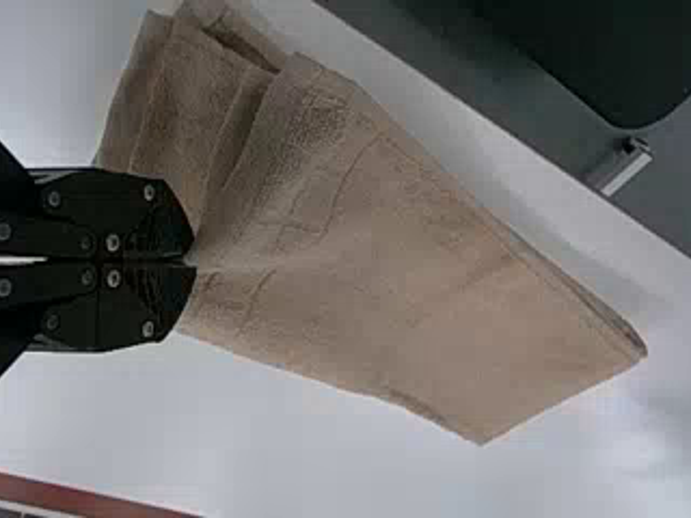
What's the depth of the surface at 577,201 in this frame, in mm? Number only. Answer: 308
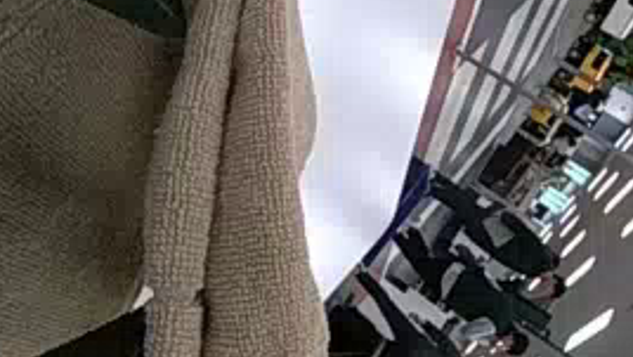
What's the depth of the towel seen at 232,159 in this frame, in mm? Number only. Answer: 173
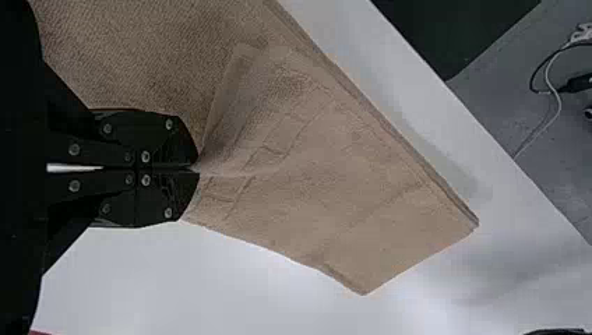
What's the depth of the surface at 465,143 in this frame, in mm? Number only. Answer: 307
